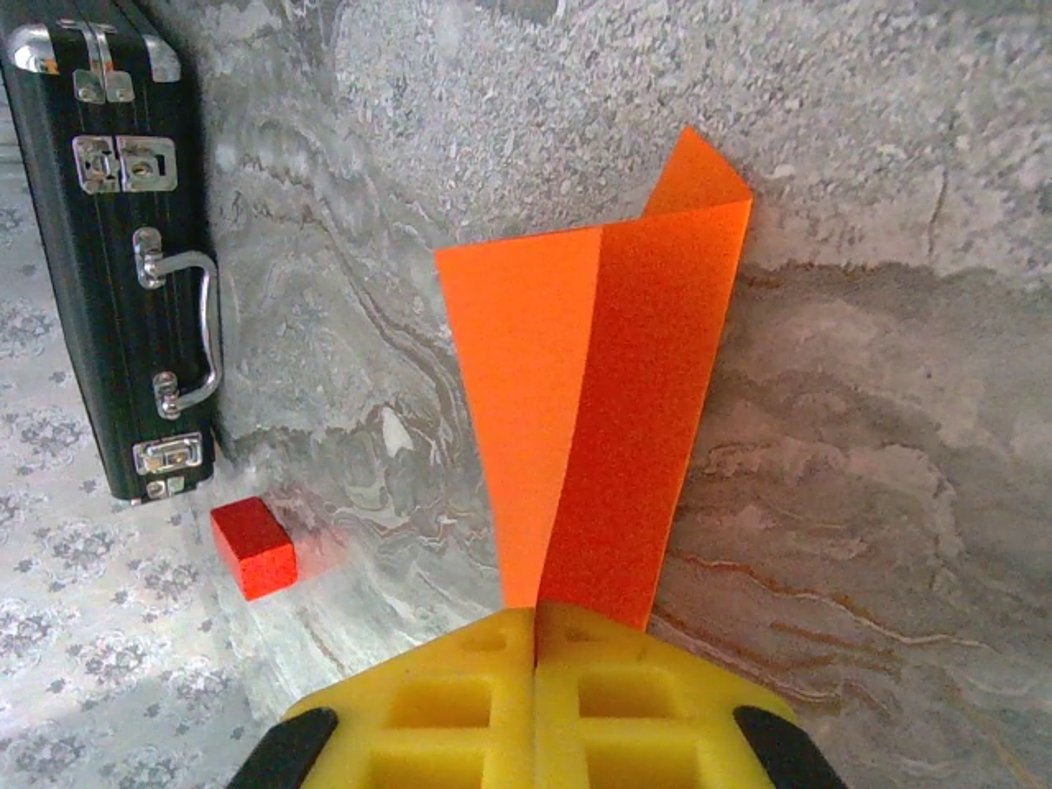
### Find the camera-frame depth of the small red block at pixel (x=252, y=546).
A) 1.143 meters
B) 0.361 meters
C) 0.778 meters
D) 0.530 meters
B

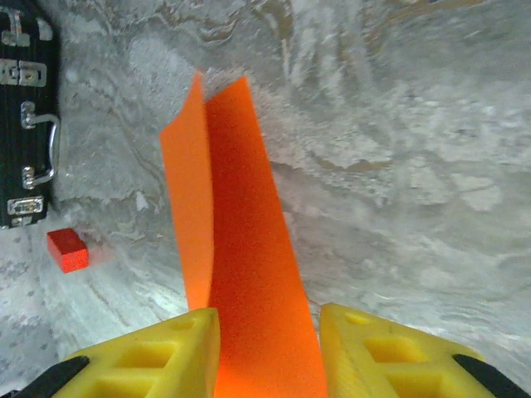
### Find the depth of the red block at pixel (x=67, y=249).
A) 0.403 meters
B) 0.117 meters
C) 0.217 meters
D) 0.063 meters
A

